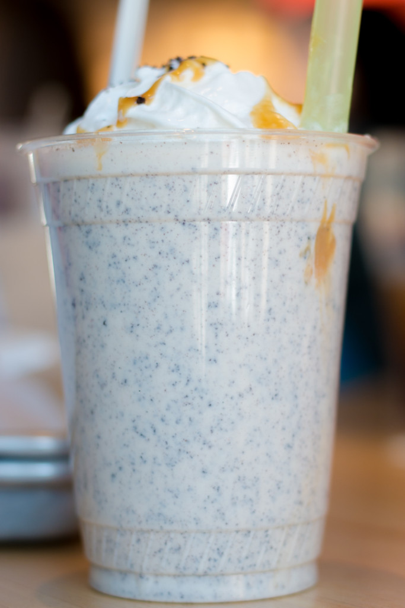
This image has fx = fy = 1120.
From the lens, the plastic cup rim is about 11 inches away.
distance from the clear plastic cup located at column 201, row 348 to the plastic cup rim located at column 199, row 133 is roughly 2 inches
The camera's distance to the cup base ridge comes out to 12 inches.
From the viewpoint of this photo, the clear plastic cup is 12 inches away.
The picture puts the spot at pixel column 337, row 279 at a depth of 12 inches.
The whipped cream topping is at a depth of 12 inches.
The spot at pixel column 260, row 146 lies at roughly 11 inches from the camera.
